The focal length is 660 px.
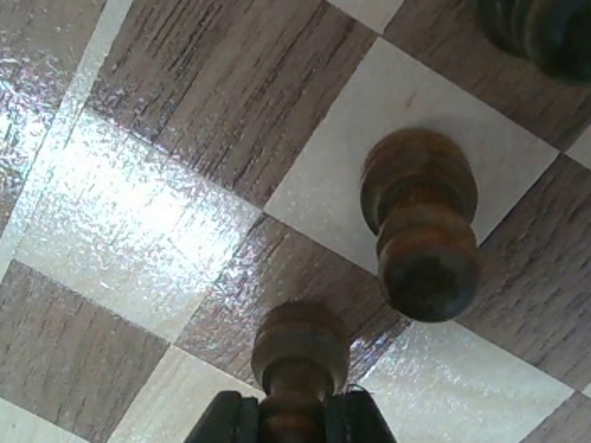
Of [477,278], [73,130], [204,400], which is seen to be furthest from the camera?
[204,400]

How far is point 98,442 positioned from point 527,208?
3.48 inches

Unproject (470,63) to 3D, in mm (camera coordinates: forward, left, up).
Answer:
(85, -23, 21)

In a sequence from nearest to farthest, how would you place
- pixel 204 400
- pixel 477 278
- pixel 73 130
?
pixel 477 278 → pixel 73 130 → pixel 204 400

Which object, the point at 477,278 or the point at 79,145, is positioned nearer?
the point at 477,278

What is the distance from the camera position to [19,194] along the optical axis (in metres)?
0.101

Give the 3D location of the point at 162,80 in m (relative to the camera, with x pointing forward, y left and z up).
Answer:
(0.090, 0.018, 0.020)

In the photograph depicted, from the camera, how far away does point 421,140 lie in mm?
90

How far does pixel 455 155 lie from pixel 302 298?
33 millimetres

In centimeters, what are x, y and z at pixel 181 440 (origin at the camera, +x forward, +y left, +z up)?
(12.3, 2.1, -4.0)

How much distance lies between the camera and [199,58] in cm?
8.8

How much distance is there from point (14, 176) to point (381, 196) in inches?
2.21

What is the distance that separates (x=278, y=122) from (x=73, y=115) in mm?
30

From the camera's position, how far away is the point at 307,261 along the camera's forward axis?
10.2cm

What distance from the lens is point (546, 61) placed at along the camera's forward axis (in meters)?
0.060

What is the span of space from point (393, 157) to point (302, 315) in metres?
0.032

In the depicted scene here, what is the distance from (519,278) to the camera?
10.0 centimetres

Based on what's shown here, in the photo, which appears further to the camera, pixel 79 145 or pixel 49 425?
pixel 49 425

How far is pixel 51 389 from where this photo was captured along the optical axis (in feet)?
0.394

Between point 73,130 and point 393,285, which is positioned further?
point 73,130

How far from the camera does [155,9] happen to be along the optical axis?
86 mm

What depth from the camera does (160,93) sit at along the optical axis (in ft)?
0.299
